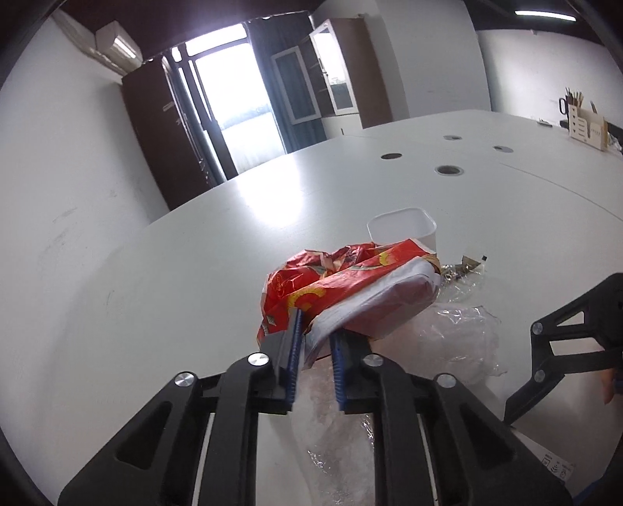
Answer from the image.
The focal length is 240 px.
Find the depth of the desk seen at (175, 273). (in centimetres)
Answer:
43.5 cm
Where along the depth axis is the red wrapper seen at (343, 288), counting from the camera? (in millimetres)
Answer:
123 mm
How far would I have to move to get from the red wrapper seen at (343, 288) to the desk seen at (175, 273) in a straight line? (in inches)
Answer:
17.0 in
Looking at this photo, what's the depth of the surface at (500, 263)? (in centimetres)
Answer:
22.7 cm
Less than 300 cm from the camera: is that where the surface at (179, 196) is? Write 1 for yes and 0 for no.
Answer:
1
